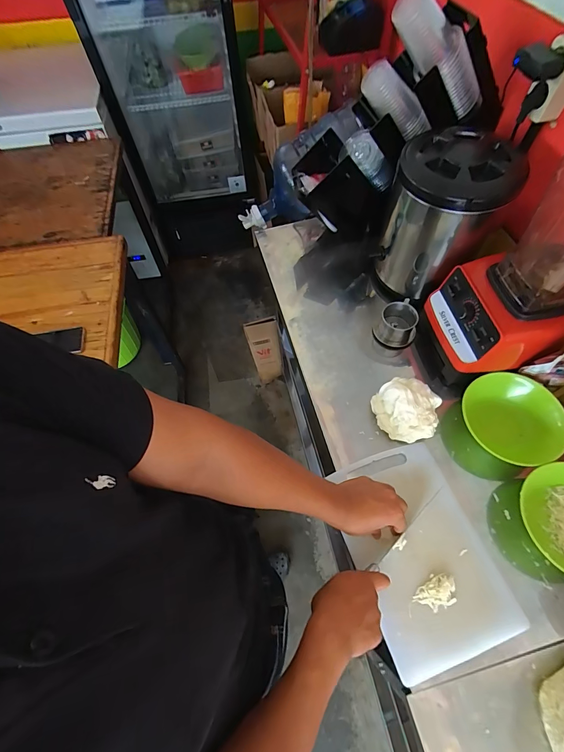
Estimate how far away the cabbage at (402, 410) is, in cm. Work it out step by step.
Edges: (370, 404), (441, 404)
Real size ~ 13.2 cm
Size in the image = 441 - 370 = 71 px
Focal length ~ 340 px
Distance = focal length * real size / size in the image = 340 * 13.2 / 71 = 63.2 cm
